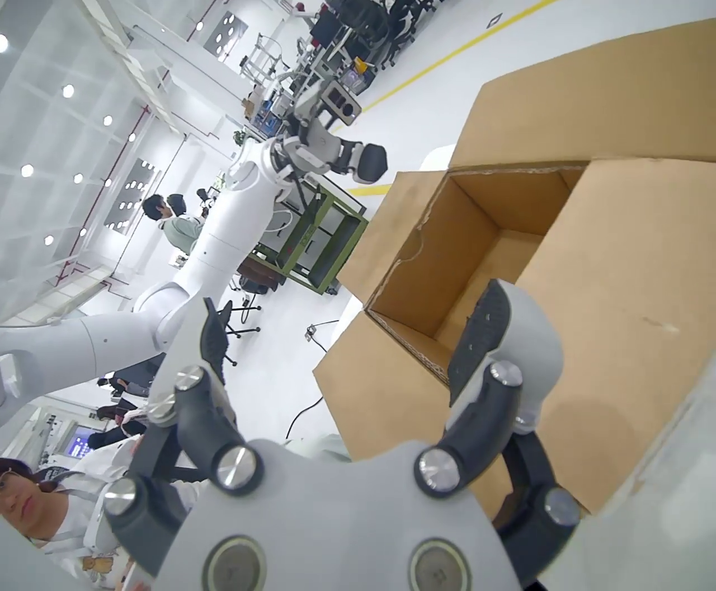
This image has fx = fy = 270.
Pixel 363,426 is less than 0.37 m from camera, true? yes
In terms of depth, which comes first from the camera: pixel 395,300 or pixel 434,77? Pixel 395,300 is the nearer one.
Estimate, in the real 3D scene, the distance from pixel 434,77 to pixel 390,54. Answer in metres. About 1.76 m, straight-line.
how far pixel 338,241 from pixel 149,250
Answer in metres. Straight line: 5.05 m.
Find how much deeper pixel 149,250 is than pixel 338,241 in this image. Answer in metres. Estimated 3.20 m.
